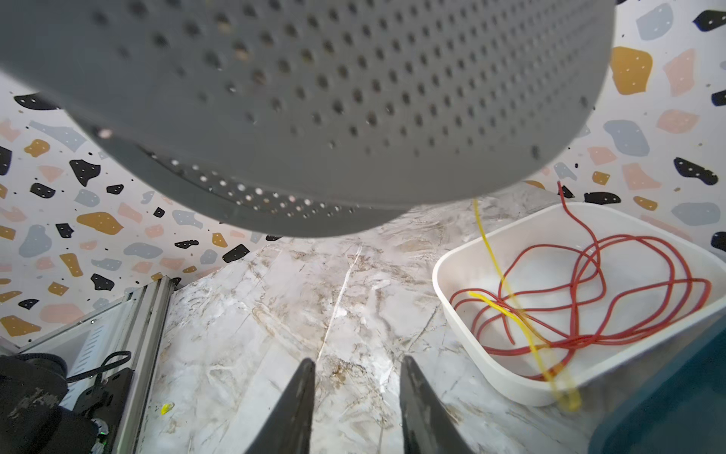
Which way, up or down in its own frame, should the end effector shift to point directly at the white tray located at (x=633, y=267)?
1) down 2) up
1
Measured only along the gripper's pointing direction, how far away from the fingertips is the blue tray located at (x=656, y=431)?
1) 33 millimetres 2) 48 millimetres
2
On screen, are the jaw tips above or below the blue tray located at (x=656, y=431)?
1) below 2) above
2
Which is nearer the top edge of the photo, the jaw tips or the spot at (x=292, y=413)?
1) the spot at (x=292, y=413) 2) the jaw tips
2
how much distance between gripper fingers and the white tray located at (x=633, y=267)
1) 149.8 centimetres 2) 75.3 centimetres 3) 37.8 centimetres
3
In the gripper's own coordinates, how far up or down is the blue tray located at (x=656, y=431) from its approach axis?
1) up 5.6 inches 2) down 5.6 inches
2
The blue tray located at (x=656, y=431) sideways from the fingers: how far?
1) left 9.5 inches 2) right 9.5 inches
2
